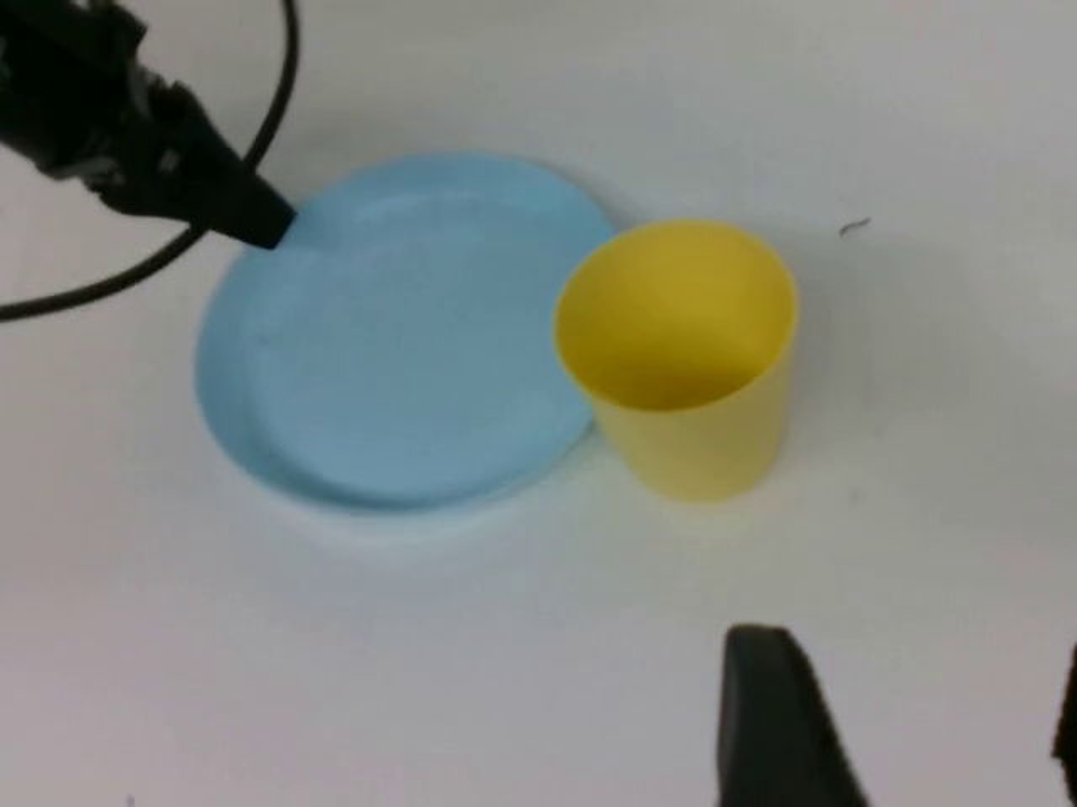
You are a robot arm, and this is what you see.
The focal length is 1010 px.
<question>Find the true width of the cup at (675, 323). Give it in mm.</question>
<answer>75</answer>
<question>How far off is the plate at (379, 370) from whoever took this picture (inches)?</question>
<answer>17.6</answer>
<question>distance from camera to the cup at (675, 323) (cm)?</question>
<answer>37.7</answer>
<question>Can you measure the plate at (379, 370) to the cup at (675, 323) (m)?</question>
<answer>0.140</answer>
